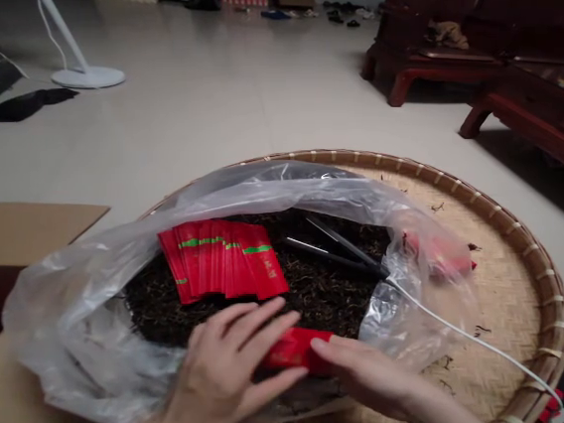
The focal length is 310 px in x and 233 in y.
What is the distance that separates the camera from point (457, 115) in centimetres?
174.5

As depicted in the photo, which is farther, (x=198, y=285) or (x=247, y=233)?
(x=247, y=233)

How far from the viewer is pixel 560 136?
1.090m

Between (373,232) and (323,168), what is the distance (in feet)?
0.533

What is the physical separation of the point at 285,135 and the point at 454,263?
1.239 meters

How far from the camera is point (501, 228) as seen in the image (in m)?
0.534

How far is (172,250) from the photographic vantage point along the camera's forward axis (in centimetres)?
42.6

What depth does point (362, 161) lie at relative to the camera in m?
0.694

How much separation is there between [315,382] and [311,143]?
126.6cm

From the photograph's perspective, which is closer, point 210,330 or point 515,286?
point 210,330

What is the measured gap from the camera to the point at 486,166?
1393 mm

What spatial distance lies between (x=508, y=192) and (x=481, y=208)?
937 millimetres

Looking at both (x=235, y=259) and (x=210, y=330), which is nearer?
(x=210, y=330)

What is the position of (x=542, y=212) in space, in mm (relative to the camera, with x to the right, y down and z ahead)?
(1114, 10, 1148)

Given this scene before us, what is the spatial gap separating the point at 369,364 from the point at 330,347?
4.2 centimetres

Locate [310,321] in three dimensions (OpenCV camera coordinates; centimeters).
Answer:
(4.3, 19.5, 43.9)

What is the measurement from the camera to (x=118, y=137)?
4.981 ft

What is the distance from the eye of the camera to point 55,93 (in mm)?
1709

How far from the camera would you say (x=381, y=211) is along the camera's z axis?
0.424 metres

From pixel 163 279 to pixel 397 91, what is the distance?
191.1cm

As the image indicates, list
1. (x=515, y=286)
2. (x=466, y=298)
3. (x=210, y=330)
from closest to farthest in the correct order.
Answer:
(x=210, y=330)
(x=466, y=298)
(x=515, y=286)

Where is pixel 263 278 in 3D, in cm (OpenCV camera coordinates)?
(-2.0, 11.5, 43.8)

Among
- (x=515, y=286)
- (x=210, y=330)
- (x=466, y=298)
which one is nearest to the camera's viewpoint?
(x=210, y=330)
